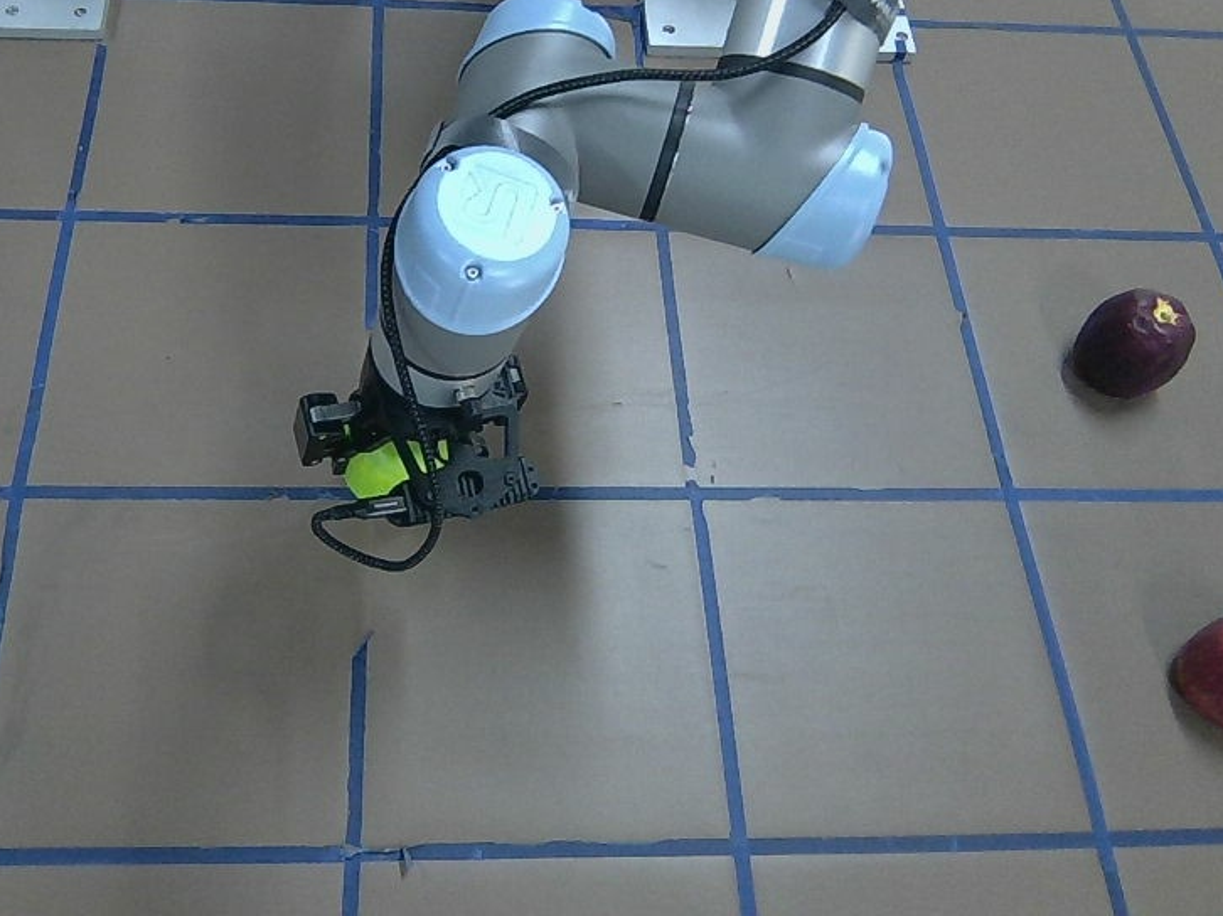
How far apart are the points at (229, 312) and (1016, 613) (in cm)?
62.2
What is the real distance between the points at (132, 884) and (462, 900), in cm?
20.3
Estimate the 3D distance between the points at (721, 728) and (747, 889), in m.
0.10
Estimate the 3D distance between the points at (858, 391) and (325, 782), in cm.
49.0
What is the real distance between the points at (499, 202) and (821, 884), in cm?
50.6
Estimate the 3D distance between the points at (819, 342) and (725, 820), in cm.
37.3
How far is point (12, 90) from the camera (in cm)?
103.0
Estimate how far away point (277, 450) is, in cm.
86.5
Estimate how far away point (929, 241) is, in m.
0.99
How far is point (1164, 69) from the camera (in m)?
1.10
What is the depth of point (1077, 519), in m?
0.87
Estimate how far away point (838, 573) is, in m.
0.84
